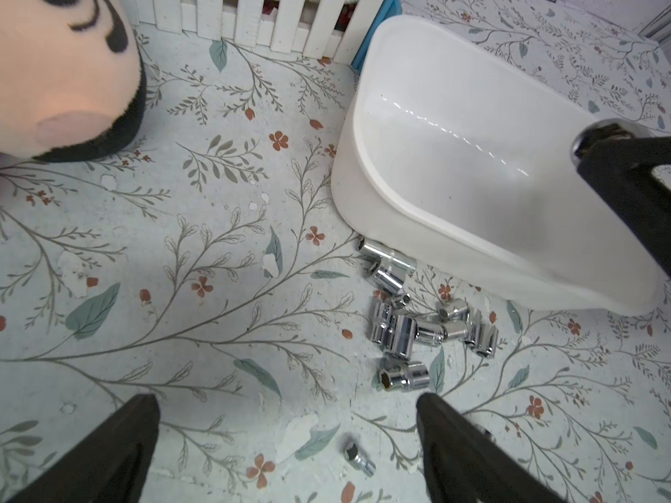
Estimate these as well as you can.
What's the camera depth reading for the white storage box at <455, 152>?
28.1 cm
Estimate the distance between the camera and the spot at pixel <242, 323>.
16.9 cm
How far is the plush doll at <19, 78> from me, looking through this camera?
8.8 cm
How far does the camera sit from the spot at pixel <236, 487>?
14.4 cm
Which one's further back, the spot at pixel <452, 127> or the spot at pixel <331, 190>?
the spot at pixel <452, 127>
what depth is the spot at pixel <33, 353> at
12.3 cm
